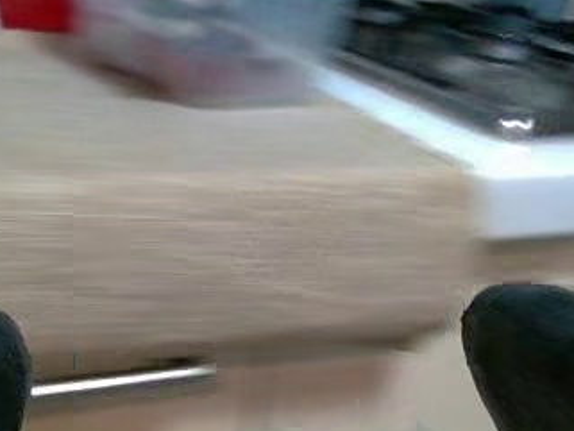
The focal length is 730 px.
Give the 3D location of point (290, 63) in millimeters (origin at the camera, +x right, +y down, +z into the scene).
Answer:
(0, -88, 434)

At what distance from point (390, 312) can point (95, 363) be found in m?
0.14

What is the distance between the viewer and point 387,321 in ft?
1.17

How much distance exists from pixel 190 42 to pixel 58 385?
7.65 inches

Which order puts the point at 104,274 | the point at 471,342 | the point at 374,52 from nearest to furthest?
the point at 471,342 < the point at 104,274 < the point at 374,52

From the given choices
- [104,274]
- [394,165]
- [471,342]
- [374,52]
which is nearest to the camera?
[471,342]

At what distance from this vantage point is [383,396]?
17.41 inches

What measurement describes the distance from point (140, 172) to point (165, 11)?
0.12m

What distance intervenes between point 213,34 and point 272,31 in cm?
3.6

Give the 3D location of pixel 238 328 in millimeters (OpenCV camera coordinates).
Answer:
(-22, 50, 320)

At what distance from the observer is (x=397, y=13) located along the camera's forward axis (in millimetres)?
717

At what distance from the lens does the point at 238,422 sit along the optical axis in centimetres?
39.9

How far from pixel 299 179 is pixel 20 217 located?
0.12 m

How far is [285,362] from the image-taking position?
39.3 cm

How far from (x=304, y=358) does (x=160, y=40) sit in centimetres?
19.2

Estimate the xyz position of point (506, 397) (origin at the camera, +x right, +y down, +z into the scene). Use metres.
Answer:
(0.028, 0.023, 0.096)

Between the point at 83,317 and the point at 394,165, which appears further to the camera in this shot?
the point at 394,165

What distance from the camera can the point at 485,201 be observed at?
1.266 ft

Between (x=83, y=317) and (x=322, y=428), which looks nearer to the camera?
(x=83, y=317)

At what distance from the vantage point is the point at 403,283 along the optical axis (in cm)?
35.2

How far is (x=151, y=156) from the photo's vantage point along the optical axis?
0.33m

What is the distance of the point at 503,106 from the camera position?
46.8 centimetres

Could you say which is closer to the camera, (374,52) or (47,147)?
(47,147)
